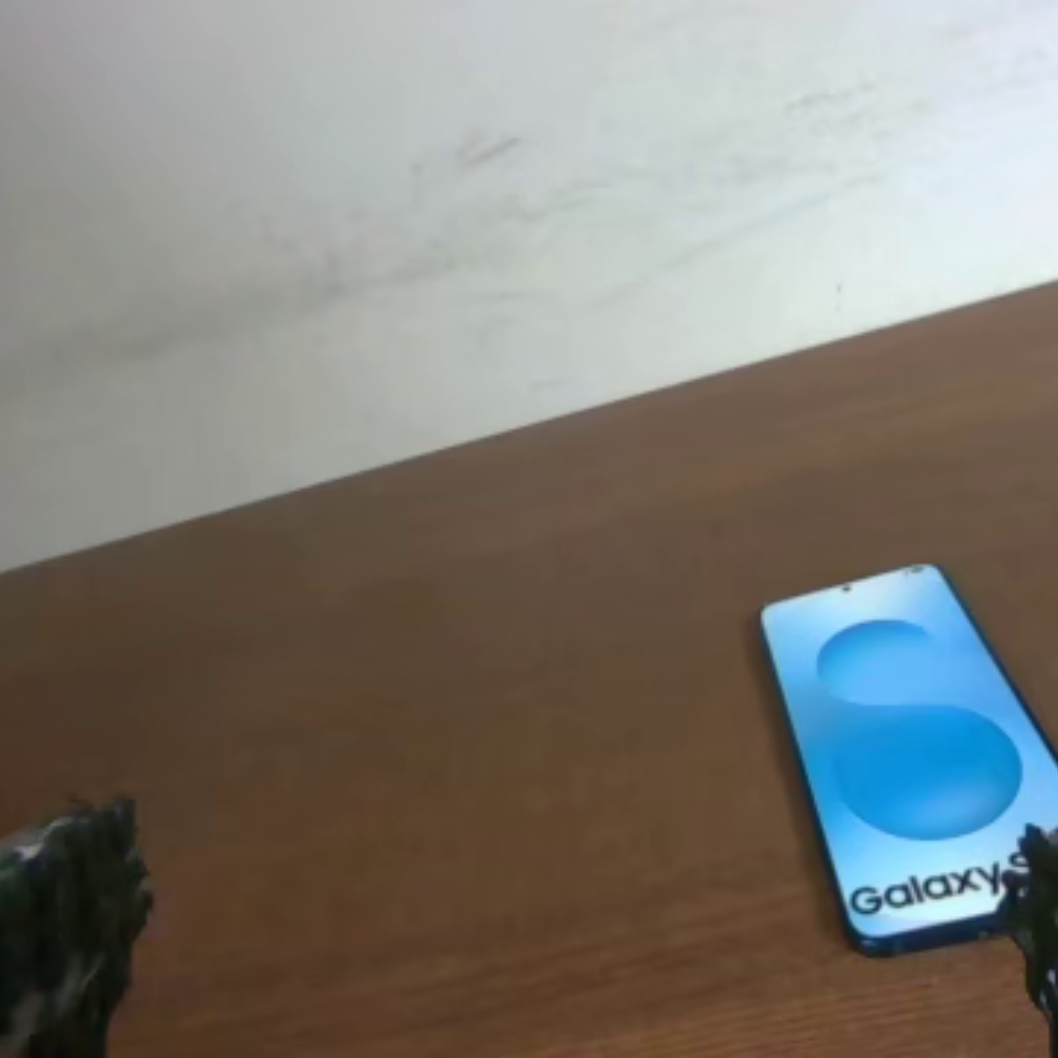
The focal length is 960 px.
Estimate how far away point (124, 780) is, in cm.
42.8
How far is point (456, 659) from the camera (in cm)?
43.3
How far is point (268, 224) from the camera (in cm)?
56.6
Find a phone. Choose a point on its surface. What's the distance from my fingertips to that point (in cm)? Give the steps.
Where the fingertips would meet: at (586, 869), depth ~ 9.5 cm
Phone: at (936, 774), depth ~ 29.4 cm
Forward = object depth - fingertip depth = 29.4 - 9.5 = 19.9 cm
Right of the fingertips ~ 10.6 cm
Down from the fingertips ~ 4.1 cm
Straight-line distance = sqrt(forward**2 + right**2 + down**2) = sqrt(19.9**2 + 10.6**2 + 4.1**2) = 22.9 cm
